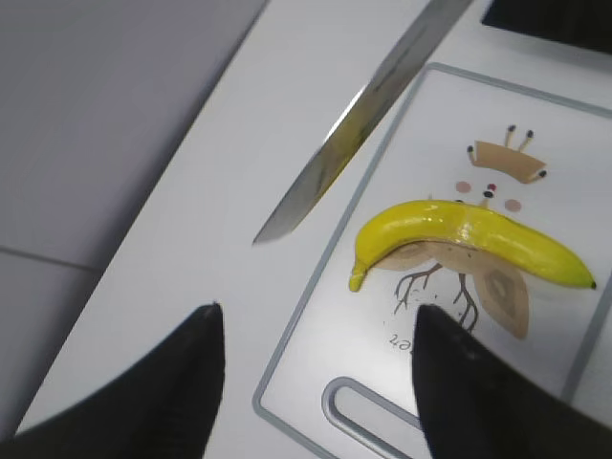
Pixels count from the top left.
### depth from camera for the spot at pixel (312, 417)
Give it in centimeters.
~40.5 centimeters

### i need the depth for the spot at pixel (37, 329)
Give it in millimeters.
~505 millimeters

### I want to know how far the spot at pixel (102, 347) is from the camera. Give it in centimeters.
~50.0 centimeters

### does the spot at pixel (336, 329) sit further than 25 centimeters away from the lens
Yes

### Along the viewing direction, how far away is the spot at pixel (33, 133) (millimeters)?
~416 millimeters

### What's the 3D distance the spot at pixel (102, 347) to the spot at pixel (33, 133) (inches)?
~9.0 inches

